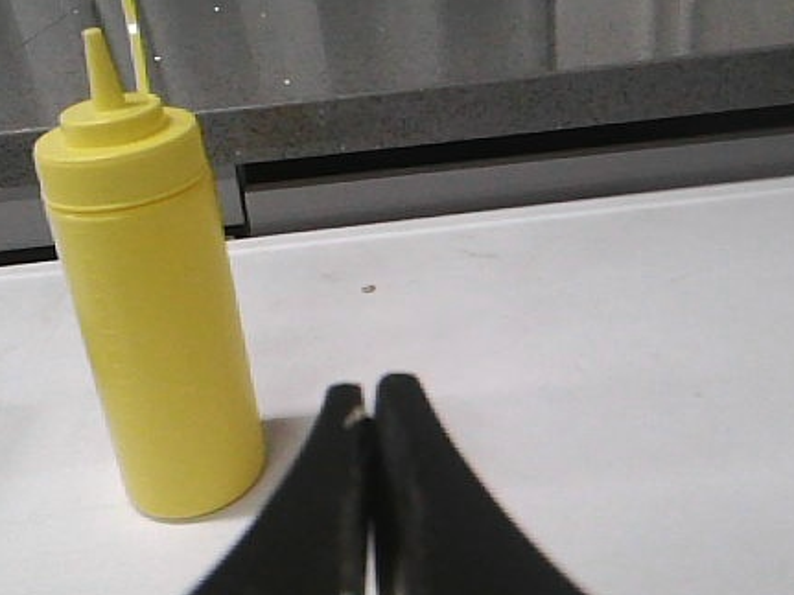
* **remaining fingertip advance to the bottle:** 20.2 cm.
* **TCP lateral offset to the bottle:** 8.4 cm to the left.
